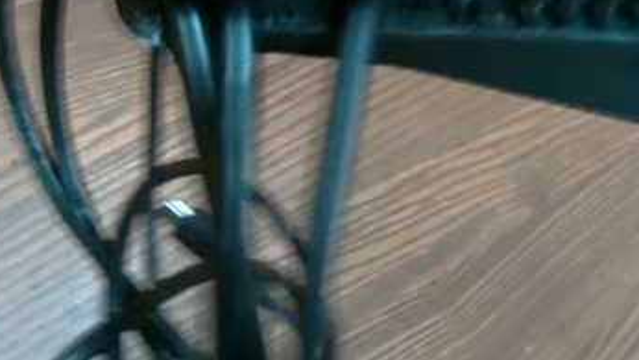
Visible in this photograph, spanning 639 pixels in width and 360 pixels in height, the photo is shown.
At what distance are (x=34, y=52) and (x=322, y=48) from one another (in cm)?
35.4

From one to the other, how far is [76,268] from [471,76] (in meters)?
0.28

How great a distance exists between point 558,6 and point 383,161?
0.35m

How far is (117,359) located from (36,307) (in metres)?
0.05

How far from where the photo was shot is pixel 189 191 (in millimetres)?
357

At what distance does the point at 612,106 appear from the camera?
0.08 m

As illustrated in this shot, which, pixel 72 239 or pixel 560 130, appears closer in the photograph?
pixel 72 239

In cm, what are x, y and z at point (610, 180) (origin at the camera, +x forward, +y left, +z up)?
(48.9, -23.3, -0.1)

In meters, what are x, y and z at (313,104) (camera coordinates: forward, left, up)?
(0.424, 0.005, 0.052)

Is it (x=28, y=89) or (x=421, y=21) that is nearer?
(x=421, y=21)

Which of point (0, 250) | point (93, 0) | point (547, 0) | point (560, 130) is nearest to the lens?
point (547, 0)

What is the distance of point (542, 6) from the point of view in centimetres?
6.7

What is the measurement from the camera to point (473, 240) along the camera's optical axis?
40.9 cm

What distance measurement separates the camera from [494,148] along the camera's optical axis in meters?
0.46

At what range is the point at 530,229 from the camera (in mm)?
432

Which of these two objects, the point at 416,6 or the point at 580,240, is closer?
the point at 416,6

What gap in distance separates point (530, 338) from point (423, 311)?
77 mm

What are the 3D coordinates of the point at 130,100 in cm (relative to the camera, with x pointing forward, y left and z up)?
(37.6, 11.9, 4.9)

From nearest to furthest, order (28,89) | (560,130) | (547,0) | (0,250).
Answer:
(547,0), (0,250), (28,89), (560,130)

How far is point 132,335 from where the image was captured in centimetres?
30.3

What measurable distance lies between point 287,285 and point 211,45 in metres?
0.29

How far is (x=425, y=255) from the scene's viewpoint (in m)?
0.39

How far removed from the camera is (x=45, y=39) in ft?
1.24
